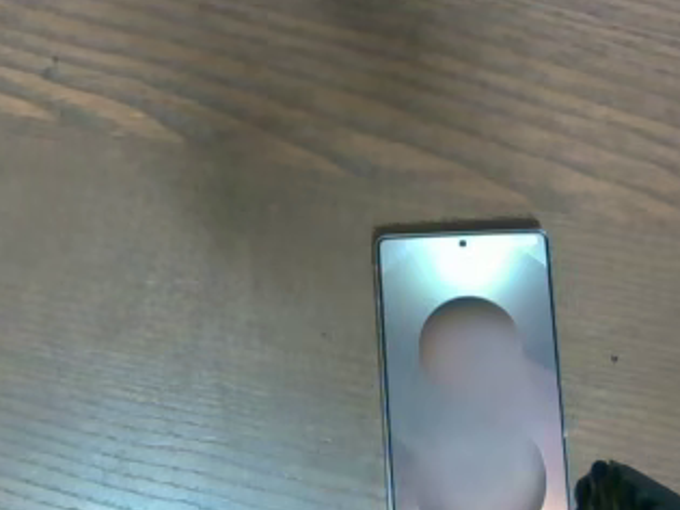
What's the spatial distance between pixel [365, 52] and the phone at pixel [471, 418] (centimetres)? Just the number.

17.1

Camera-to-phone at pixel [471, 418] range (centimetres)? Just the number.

30.4

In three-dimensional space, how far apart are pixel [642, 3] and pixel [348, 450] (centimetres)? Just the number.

25.4

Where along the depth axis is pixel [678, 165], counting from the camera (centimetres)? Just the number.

34.3

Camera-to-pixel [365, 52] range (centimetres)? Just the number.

33.0

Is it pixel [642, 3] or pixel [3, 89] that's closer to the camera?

pixel [3, 89]

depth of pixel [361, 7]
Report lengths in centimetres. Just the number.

33.2

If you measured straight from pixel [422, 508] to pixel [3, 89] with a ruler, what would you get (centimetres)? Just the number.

26.0

